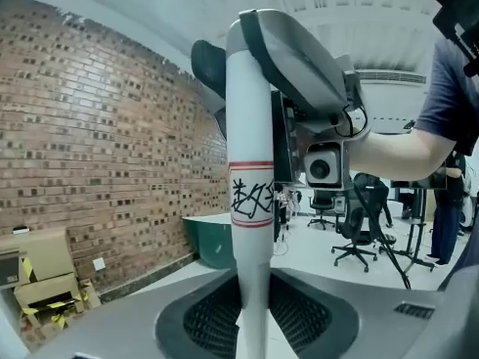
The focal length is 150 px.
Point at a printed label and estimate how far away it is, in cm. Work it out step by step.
Position in the image: (250, 179)
Opposite edges: (251, 161), (251, 227)
Apparent size = 227 - 161 = 66 px
Physical size ≈ 3.5 cm
Distance = focal length * physical size / apparent size = 150 * 3.5 / 66 = 8.0 cm
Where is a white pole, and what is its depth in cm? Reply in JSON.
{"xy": [250, 157], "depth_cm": 7.1}
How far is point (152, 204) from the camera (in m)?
1.28
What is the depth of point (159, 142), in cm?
133.7
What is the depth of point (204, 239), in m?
1.43
